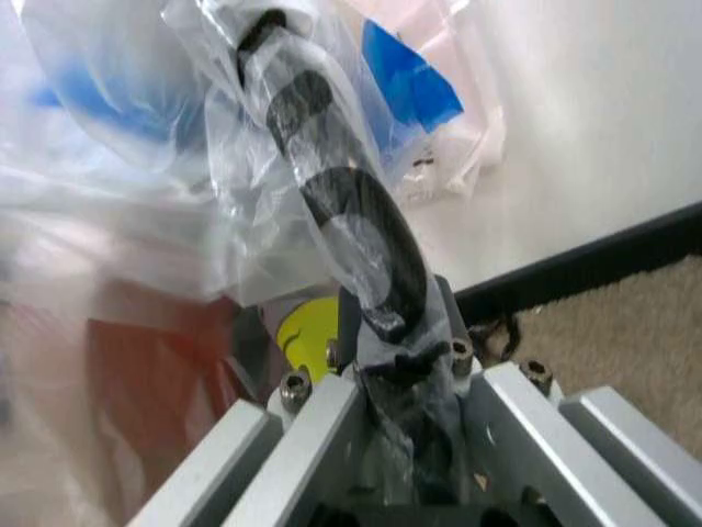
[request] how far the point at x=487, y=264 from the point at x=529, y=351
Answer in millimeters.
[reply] 94
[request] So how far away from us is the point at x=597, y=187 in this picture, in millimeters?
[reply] 370
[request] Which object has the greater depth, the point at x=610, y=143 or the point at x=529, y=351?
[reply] point at x=529, y=351
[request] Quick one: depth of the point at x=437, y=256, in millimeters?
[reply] 467
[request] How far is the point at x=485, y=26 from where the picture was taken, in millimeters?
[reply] 332
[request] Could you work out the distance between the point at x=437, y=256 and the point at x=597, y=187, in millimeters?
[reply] 182
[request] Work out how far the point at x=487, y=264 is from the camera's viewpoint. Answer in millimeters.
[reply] 453
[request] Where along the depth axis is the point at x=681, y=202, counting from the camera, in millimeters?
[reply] 354
